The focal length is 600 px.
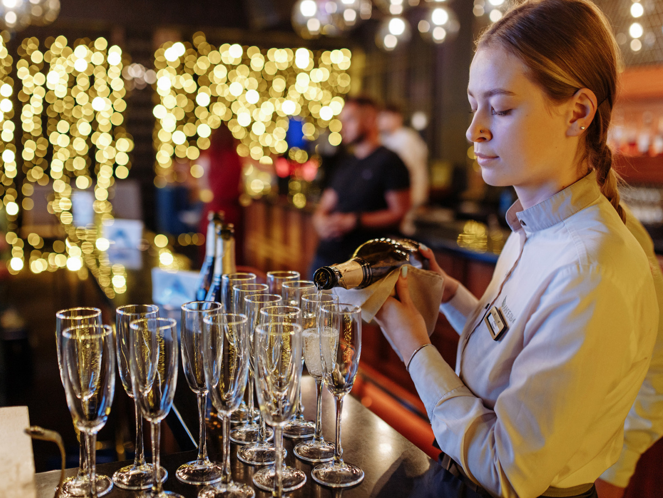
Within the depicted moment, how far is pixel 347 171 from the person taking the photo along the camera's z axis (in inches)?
145

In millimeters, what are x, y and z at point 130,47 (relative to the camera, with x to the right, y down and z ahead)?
(-2659, -2652, 7907)

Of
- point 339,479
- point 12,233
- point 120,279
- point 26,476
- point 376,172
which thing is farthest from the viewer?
point 12,233

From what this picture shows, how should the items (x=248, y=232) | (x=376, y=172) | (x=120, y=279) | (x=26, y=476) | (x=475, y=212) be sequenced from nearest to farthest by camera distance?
(x=26, y=476), (x=120, y=279), (x=376, y=172), (x=475, y=212), (x=248, y=232)

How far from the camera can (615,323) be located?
929mm

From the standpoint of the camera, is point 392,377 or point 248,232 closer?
point 392,377

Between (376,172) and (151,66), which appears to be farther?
(151,66)

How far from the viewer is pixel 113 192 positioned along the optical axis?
5611mm

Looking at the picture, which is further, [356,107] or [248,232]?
[248,232]

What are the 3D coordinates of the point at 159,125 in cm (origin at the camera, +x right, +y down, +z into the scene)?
(-236, -169, 821)

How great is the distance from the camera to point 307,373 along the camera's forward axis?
1598 millimetres

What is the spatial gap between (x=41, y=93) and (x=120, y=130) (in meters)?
1.03

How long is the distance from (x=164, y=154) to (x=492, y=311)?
774 cm

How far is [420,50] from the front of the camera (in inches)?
293

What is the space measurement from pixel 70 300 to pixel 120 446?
4.83 ft

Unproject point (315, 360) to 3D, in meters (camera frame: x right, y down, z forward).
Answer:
(-0.03, 0.20, 1.07)

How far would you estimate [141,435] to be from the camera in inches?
41.2

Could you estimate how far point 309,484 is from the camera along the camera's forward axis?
3.23 ft

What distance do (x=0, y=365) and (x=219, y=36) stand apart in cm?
661

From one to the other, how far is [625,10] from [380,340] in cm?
338

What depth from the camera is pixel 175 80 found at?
8.16 m

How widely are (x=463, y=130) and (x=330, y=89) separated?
8.94 feet

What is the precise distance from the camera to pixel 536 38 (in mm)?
1048
